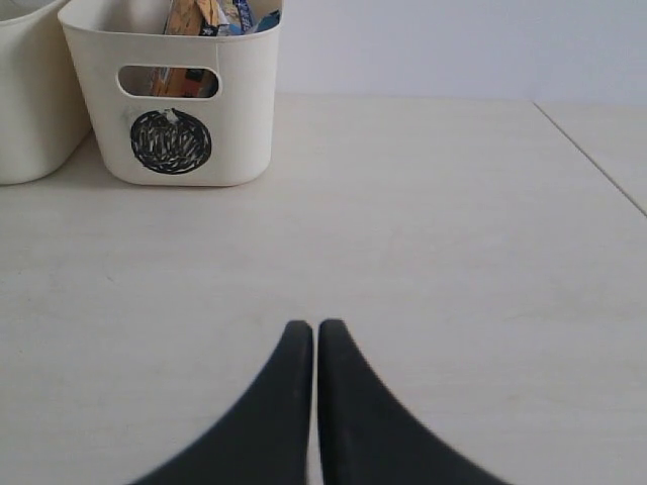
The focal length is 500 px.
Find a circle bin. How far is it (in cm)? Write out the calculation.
Location: (252, 120)
Opposite edges: (83, 93), (274, 93)
Size in pixels = 274 - 83 = 191 px
True size: about 15.7 cm
Depth = focal length * true size / size in pixels = 500 * 15.7 / 191 = 41.1 cm
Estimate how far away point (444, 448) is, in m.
0.069
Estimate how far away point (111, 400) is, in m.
0.291
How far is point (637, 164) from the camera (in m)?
0.572
